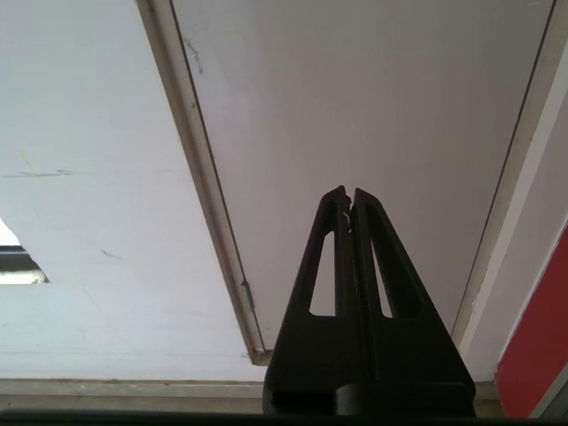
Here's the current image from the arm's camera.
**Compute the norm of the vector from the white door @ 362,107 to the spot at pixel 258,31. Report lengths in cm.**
18.7

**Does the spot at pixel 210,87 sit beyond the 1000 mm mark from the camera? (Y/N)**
N

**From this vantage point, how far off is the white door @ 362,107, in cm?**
58.9

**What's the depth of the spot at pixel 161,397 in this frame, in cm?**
118.1

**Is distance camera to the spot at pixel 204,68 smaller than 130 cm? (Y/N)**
Y

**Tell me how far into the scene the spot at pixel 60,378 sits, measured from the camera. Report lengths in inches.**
47.0

